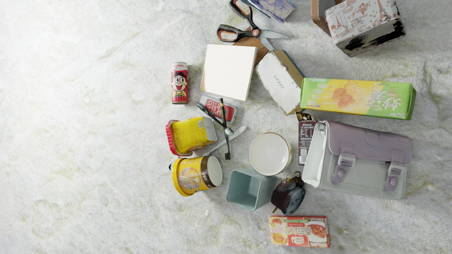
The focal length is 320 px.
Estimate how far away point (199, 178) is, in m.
0.91
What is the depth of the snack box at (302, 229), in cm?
84.1
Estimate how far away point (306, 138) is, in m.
0.76
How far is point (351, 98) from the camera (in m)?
0.67
